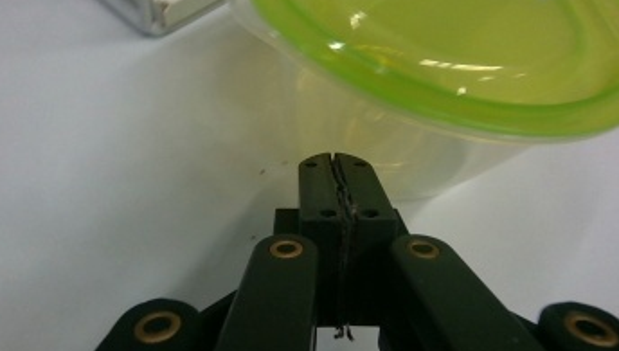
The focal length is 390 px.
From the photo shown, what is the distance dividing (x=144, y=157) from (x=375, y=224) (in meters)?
0.080

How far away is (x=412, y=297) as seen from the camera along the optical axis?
6.3cm

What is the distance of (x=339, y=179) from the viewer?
0.309ft

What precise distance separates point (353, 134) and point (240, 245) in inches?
2.08

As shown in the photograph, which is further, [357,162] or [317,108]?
[317,108]

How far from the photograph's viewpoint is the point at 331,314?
0.264 feet

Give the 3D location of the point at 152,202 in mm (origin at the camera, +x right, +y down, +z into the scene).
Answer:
(-47, 8, 114)

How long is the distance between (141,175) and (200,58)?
0.054 m

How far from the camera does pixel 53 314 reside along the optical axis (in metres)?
0.095

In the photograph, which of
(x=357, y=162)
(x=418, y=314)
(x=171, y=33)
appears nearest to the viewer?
(x=418, y=314)

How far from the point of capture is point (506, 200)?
14.0cm

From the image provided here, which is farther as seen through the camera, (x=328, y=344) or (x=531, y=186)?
(x=531, y=186)

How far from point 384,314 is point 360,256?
1.2 cm

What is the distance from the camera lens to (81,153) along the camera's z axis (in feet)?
0.385

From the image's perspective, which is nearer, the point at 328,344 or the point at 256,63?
the point at 328,344

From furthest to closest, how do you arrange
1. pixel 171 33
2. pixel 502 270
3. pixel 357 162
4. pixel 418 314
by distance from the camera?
pixel 171 33 → pixel 502 270 → pixel 357 162 → pixel 418 314

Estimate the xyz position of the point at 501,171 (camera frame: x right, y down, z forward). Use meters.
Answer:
(0.070, -0.001, 0.145)

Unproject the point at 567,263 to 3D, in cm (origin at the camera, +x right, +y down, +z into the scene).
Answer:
(8.6, 2.9, 13.2)

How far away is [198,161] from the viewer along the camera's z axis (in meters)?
0.124

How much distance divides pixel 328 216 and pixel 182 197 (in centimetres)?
5.8

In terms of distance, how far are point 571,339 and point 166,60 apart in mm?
141

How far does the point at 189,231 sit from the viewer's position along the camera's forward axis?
11.2 cm

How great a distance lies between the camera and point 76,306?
97 millimetres
